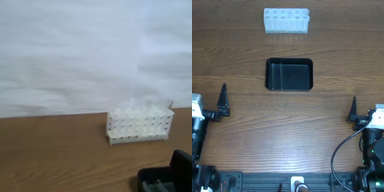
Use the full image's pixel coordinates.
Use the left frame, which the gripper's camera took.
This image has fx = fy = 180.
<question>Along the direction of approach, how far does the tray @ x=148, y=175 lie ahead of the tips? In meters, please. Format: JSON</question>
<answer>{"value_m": 0.193}</answer>
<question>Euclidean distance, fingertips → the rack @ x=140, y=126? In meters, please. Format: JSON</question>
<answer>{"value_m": 0.443}</answer>
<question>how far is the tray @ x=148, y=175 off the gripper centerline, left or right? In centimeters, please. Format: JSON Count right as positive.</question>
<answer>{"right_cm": 13.5}</answer>
